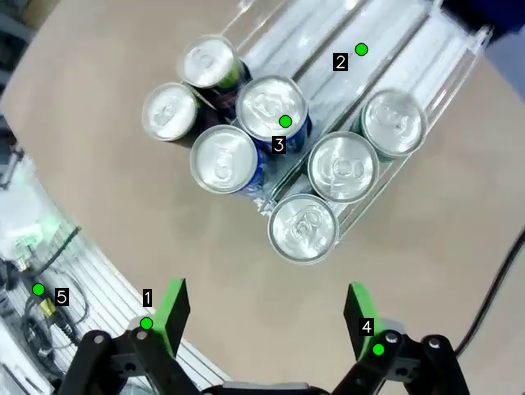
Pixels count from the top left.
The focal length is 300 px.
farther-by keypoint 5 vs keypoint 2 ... 24 centimetres.
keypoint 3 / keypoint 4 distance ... 17 centimetres.
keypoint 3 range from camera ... 21 centimetres.
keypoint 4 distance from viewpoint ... 8 centimetres.
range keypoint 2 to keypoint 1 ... 37 centimetres.
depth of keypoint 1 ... 10 centimetres.
